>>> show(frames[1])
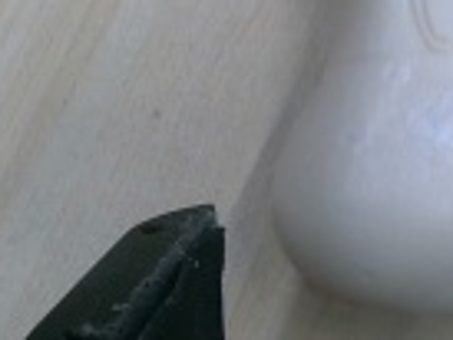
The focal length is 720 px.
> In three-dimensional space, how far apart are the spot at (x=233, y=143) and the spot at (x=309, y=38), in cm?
2.5 centimeters.
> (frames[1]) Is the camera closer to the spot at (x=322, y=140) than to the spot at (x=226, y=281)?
Yes.
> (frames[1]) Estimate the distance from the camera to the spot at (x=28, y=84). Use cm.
14.7 centimeters.
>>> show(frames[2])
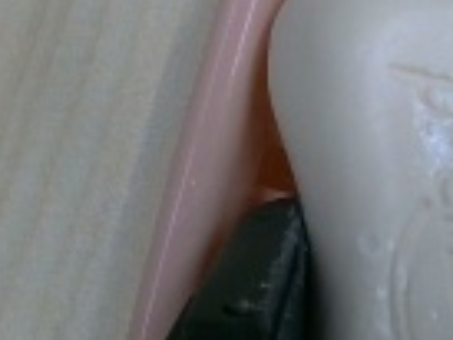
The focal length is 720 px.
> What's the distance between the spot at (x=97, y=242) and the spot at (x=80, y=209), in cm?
0.7 centimeters.
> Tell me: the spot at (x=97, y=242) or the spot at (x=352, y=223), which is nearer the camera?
The spot at (x=352, y=223).
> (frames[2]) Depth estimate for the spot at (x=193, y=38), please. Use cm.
13.7 centimeters.
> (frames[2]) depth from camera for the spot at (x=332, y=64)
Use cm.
8.2 centimeters.
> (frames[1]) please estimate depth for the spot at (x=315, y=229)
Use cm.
10.4 centimeters.
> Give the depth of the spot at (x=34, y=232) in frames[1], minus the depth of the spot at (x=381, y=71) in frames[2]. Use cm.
6.3 centimeters.
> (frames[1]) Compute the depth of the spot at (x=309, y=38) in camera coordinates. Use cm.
13.8 centimeters.
